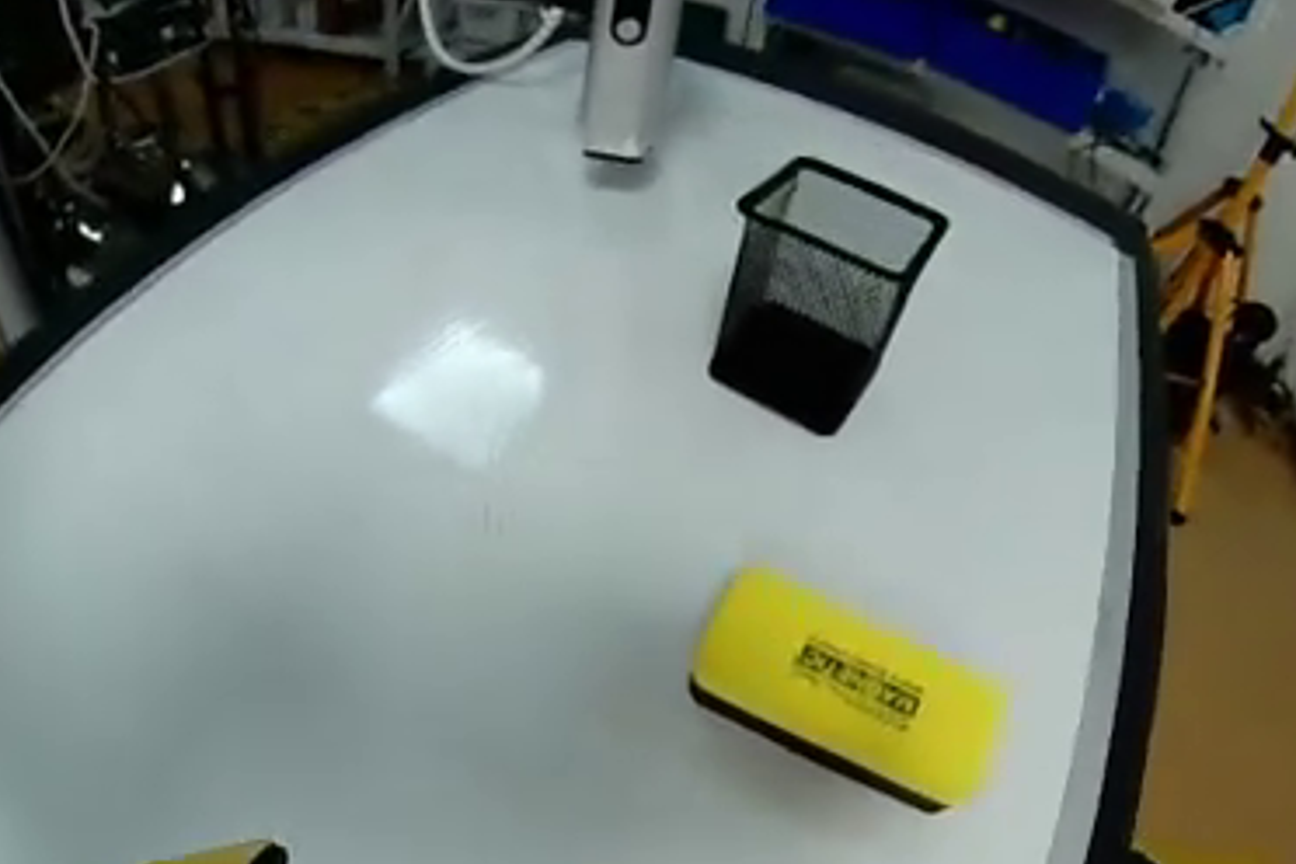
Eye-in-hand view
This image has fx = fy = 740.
(1) what is distance of the black basket to the camera
In centimeters, please.
Solution: 30.2
(2) If you measured straight from the black basket near (806, 308) to the yellow eraser near (799, 667) with a ruler, what would you get in centimeters?
Solution: 15.3
(3) I'm curious how wide the black basket is. In centimeters, please.
Solution: 7.2
